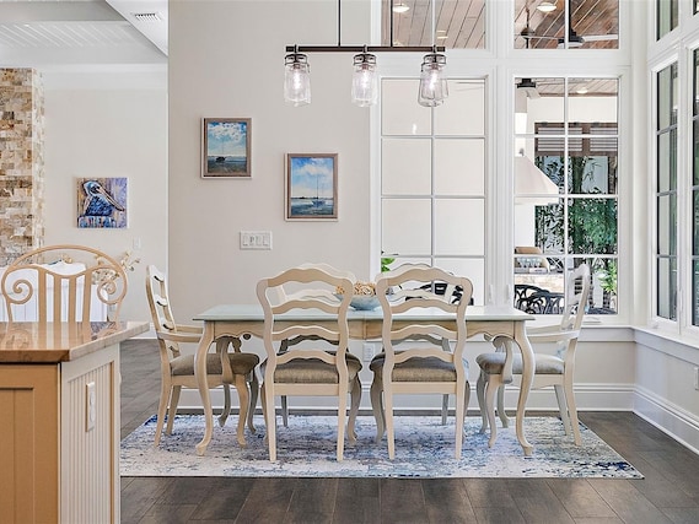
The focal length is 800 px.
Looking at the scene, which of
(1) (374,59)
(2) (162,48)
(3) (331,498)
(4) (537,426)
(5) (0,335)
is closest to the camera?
(5) (0,335)

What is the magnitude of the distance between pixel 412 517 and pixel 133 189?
7.65 m

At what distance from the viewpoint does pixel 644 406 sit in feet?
17.3

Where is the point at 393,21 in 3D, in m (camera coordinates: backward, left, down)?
(-5.62, -0.31, -1.68)

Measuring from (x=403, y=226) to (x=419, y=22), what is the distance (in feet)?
4.69

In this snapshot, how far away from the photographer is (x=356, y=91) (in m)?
4.20

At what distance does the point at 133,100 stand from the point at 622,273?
22.2 feet

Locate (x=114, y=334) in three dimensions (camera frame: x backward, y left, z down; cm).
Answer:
(-205, 60, 18)

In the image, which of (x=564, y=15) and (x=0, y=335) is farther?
(x=564, y=15)

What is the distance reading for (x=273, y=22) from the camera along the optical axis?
550cm

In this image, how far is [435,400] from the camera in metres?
5.54

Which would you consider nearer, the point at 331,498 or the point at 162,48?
the point at 331,498

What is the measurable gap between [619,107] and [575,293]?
4.40ft

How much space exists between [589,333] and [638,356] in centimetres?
35

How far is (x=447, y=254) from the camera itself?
18.4 feet

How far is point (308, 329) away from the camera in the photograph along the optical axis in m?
4.13

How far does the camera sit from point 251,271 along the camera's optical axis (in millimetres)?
5502

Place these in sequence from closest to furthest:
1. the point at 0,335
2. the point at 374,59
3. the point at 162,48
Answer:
the point at 0,335 → the point at 374,59 → the point at 162,48

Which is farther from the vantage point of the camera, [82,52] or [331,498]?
[82,52]

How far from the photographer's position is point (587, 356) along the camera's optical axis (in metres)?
5.53

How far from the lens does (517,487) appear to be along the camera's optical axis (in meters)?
3.72

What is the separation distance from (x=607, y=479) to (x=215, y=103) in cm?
345

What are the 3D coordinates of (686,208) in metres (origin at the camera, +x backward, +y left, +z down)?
(-4.73, -1.98, -0.32)
